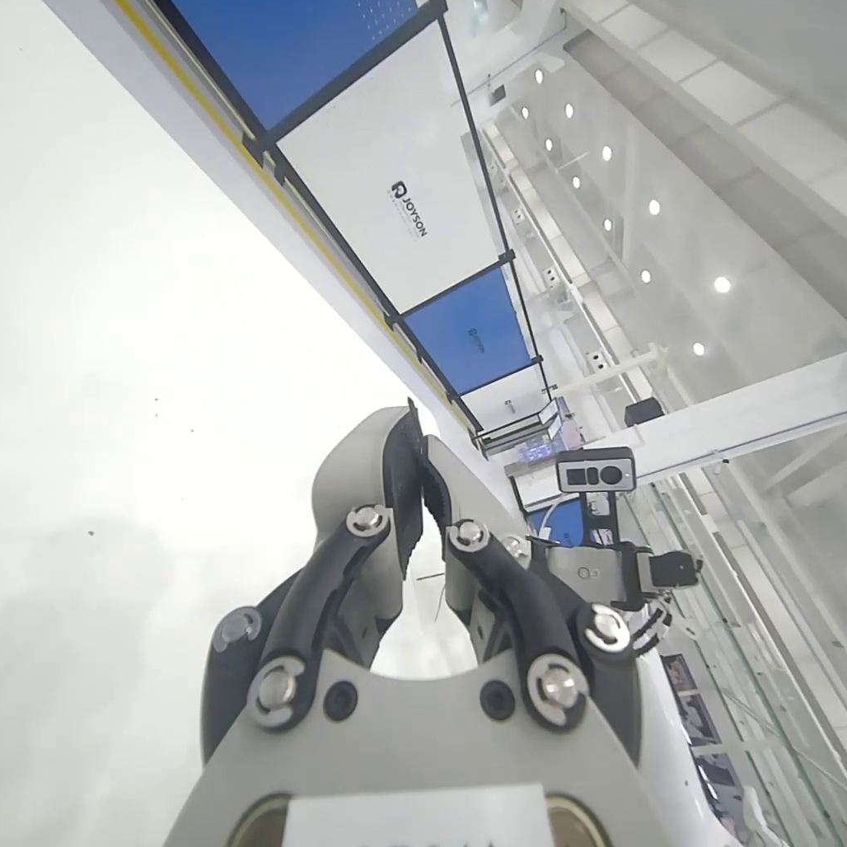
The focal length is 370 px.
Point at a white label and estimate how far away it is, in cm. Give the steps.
Position in the image: (417, 818)
Edge pixels: (287, 815), (547, 815)
Span in pixels = 547 − 287 = 260 px
Physical span ≈ 3.3 cm
Distance = focal length × physical span / span in pixels = 370 × 3.3 / 260 = 4.7 cm
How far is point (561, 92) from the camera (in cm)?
506.6
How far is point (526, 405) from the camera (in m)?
4.272
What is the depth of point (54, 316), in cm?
19.9
